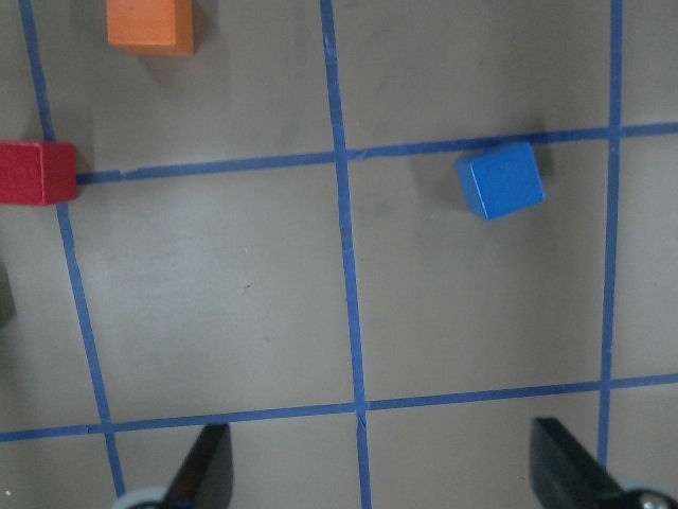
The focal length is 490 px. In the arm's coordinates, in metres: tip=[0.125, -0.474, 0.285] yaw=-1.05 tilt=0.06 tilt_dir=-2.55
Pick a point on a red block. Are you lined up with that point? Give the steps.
Red block: pixel (36, 170)
Where the gripper would land: (353, 269)
Offset right in the picture ~ -0.245 m
Offset up in the picture ~ 0.092 m
Picture right, in the arm's axes = (cos(yaw), sin(yaw)) = (cos(-1.05), sin(-1.05)) = (0.498, -0.867)
Picture up, in the arm's axes = (-sin(yaw), cos(yaw)) = (0.867, 0.498)
Move = offset right * picture right + offset up * picture up = -0.245 * (0.498, -0.867) + 0.092 * (0.867, 0.498) = (-0.042, 0.258) m
Target = tip + move = (0.125, -0.474) + (-0.042, 0.258) = (0.083, -0.216) m
Distance to move = sqrt((-0.042)**2 + 0.258**2) = 0.261 m
Lined up (within 0.02 m)? 0.261 >= 0.02, so no
